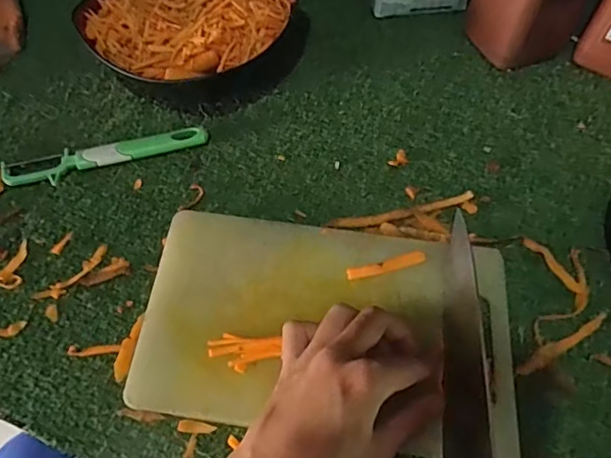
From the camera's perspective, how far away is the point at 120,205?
42.8cm

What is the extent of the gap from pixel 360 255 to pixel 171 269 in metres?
0.137

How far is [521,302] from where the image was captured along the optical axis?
0.400 metres

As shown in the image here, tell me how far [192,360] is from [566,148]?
0.350m

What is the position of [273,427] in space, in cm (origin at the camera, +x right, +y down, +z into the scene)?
(-1.8, 10.7, 29.6)

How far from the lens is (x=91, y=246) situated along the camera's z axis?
40.7cm

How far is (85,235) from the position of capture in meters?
0.411

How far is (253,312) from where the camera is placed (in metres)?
0.375

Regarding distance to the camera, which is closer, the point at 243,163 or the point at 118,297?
the point at 118,297

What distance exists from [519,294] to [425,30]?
28.2 cm

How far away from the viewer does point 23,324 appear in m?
0.370

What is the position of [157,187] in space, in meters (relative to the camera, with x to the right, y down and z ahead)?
(-0.123, -0.034, 0.440)

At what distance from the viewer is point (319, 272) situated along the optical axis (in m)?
0.393

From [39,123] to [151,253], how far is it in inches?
7.33

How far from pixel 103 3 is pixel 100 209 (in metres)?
0.193

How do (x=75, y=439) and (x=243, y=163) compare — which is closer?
(x=75, y=439)

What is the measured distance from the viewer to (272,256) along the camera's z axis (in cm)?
39.6

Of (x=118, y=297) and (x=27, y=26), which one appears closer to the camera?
(x=118, y=297)

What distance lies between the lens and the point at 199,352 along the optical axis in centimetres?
35.8

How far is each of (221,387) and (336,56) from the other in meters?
0.331

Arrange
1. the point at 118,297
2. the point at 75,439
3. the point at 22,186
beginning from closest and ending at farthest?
1. the point at 75,439
2. the point at 118,297
3. the point at 22,186

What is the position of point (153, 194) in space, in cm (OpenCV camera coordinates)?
(-12.5, -2.8, 43.6)

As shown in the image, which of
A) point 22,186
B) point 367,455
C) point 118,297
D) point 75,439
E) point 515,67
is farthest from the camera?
point 515,67
